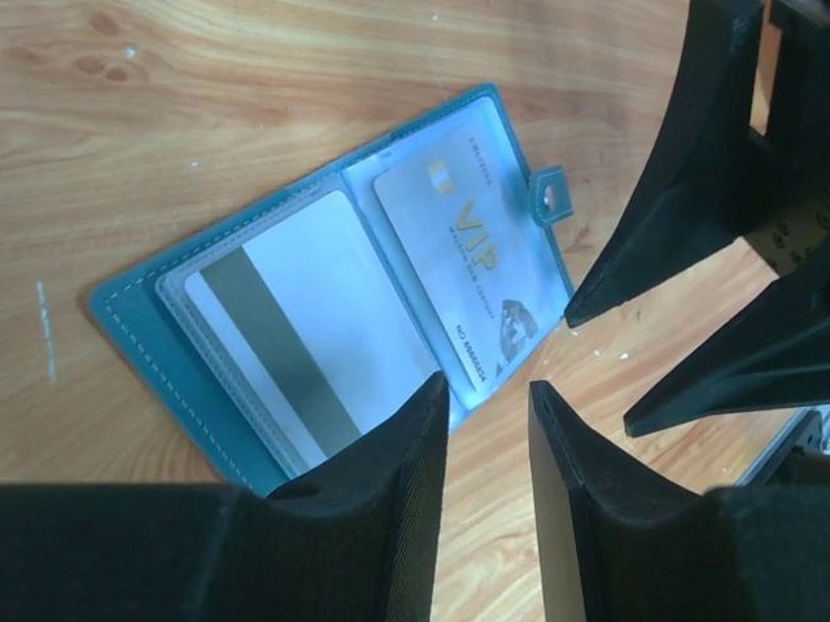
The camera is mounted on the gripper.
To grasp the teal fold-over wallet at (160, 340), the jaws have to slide left.
